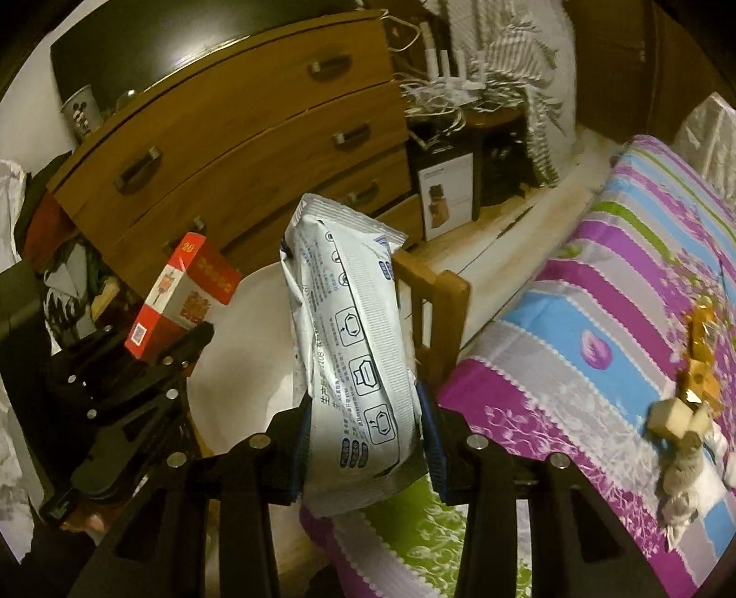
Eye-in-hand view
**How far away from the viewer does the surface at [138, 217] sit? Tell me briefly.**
409 mm.

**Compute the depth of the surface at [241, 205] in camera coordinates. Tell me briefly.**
Maybe 552 mm.

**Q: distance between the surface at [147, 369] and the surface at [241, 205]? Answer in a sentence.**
They're about 511 mm apart.

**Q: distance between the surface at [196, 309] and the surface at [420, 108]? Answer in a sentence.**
They're about 831 mm apart.

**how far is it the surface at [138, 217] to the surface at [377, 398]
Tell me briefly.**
Around 582 mm, point to point.

